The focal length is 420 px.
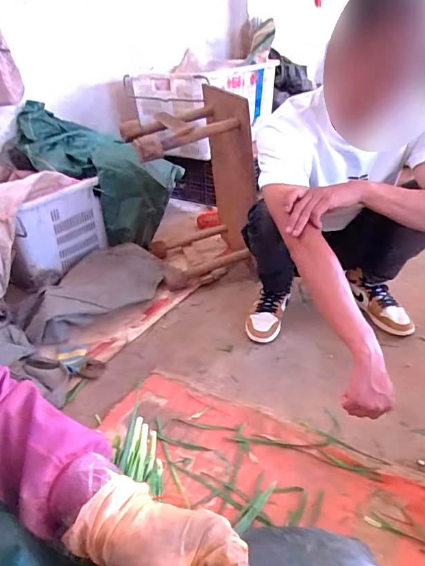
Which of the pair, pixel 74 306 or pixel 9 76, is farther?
pixel 9 76

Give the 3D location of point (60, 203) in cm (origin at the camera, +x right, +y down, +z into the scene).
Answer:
(-45.2, -23.7, 124.9)

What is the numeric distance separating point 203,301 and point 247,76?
984 millimetres

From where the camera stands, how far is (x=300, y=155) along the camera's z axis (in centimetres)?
95.6

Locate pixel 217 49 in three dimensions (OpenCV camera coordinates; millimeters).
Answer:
(25, -1127, 2045)

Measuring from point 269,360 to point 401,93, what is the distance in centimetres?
132.3

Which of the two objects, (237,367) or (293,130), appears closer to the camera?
(293,130)

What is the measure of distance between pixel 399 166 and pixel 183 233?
0.90m

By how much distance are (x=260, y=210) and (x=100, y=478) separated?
28.62 inches

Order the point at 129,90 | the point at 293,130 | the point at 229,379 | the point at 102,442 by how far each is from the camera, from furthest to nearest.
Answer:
the point at 129,90
the point at 229,379
the point at 293,130
the point at 102,442

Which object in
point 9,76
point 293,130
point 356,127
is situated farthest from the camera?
point 356,127

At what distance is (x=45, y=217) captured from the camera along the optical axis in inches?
48.11

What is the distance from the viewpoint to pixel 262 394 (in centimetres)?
101.4

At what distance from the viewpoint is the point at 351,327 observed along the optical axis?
76.7 centimetres

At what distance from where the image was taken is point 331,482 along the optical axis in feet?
2.66

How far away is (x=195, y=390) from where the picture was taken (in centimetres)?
102.8

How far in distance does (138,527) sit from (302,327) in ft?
3.21

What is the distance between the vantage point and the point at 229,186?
143.7 cm

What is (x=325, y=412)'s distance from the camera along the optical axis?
973 mm

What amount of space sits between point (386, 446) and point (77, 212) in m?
1.08

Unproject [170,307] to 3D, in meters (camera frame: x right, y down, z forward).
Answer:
(-0.136, 0.079, 1.339)

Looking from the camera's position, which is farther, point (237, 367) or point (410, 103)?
point (410, 103)

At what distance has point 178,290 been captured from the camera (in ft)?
4.52
